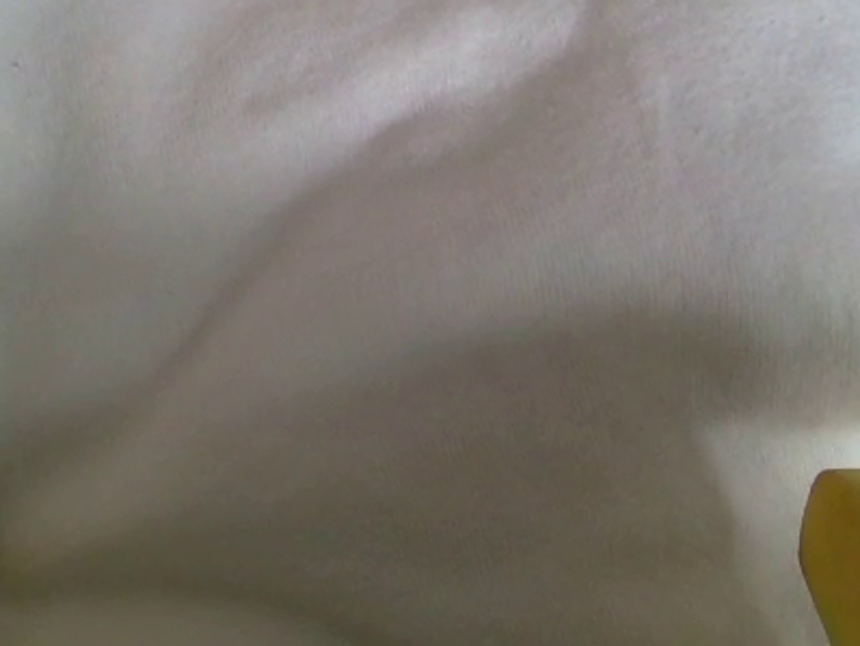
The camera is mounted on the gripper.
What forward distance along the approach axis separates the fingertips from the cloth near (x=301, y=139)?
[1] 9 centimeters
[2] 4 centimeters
[2] 4 centimeters
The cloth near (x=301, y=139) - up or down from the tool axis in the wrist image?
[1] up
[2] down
[1] up
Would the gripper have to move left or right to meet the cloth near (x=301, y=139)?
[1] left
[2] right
[1] left
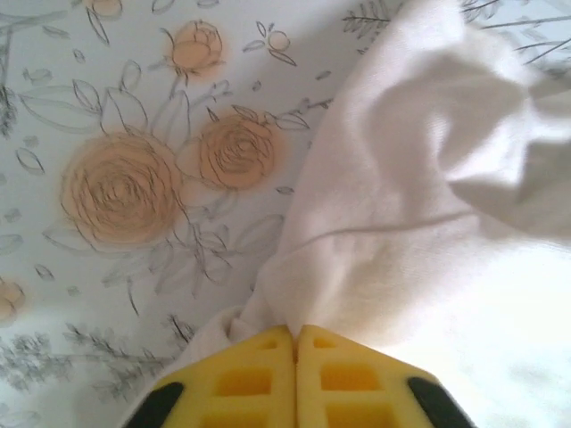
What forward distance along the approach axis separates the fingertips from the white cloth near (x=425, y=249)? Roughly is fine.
3 centimeters
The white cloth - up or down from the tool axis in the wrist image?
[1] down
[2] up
[2] up
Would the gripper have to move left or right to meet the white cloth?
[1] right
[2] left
[1] right
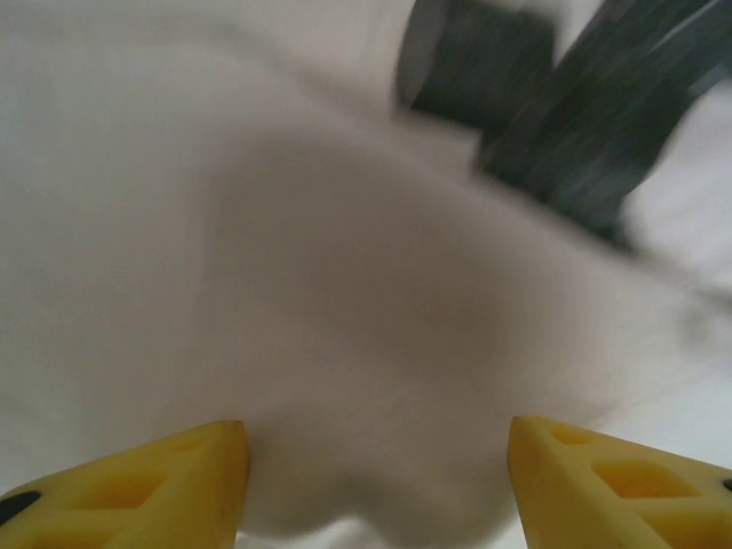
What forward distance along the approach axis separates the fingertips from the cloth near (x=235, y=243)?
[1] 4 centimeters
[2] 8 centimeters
[1] 4 centimeters
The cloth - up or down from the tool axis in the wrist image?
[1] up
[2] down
[1] up
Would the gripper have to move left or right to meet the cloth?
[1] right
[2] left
[2] left
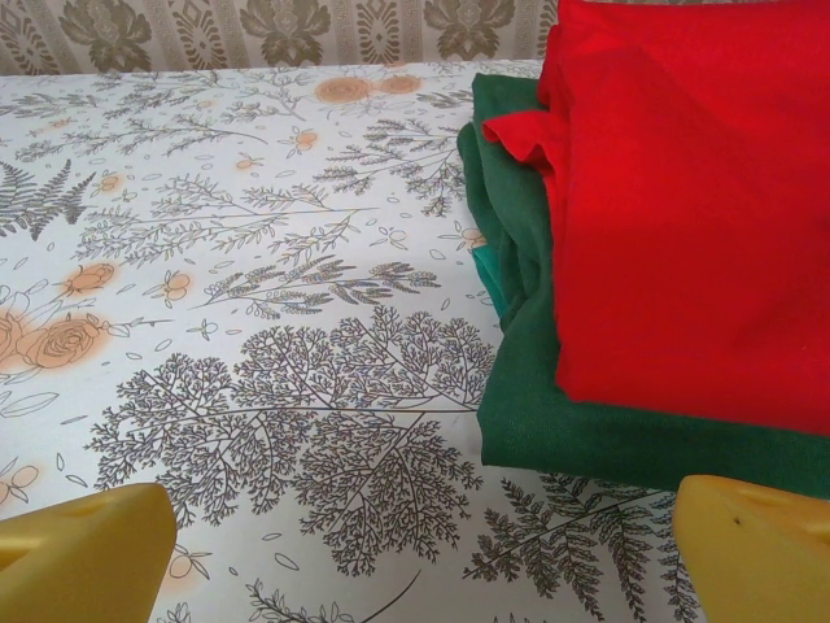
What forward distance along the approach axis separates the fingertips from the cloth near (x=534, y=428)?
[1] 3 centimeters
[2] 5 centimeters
[2] 5 centimeters
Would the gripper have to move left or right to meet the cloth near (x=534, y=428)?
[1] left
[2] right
[2] right
